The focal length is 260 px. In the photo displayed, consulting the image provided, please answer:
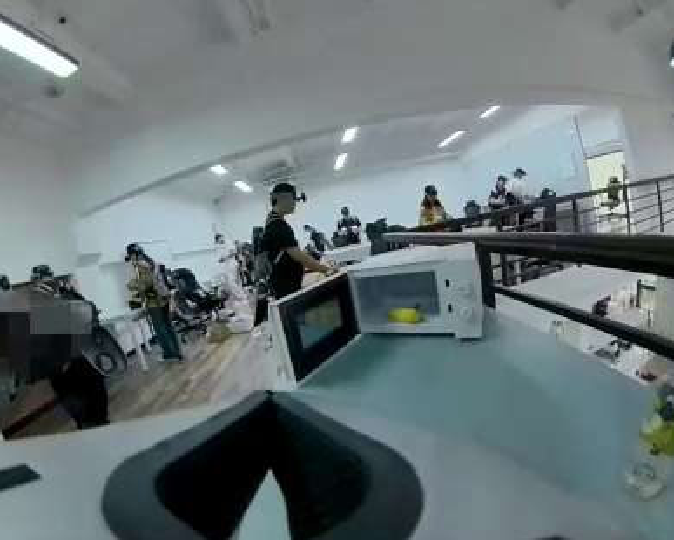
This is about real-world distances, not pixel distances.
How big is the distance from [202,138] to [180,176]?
0.482 metres

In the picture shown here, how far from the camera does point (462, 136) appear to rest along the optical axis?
208.16 inches

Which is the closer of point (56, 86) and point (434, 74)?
point (56, 86)

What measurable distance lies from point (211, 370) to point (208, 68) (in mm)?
3221

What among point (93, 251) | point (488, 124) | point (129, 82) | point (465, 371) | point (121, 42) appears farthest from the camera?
point (488, 124)

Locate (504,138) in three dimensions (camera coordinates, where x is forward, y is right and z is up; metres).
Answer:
(4.766, 3.481, 2.557)

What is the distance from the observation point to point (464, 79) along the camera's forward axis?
244.5 centimetres

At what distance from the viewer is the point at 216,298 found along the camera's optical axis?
4.322m

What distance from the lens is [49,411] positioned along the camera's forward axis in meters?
1.533

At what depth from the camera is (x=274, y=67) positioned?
2.146 meters

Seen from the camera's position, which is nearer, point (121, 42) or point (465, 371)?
point (465, 371)

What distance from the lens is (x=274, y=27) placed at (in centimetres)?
204.5

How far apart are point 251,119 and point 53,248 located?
2623 millimetres

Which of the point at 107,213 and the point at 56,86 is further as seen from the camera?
the point at 107,213

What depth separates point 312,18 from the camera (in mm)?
2077

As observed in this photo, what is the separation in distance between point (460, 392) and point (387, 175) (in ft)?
17.913

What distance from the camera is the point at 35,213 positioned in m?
1.617

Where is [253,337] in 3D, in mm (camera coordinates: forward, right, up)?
(3407, -1112, -930)

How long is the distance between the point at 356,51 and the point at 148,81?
2251mm

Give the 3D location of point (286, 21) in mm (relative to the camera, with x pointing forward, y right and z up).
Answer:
(2036, -381, 2538)

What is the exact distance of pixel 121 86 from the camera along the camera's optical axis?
1743 millimetres

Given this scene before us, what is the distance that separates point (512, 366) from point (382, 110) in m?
2.523

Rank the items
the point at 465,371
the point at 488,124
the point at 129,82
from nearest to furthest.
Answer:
the point at 465,371
the point at 129,82
the point at 488,124
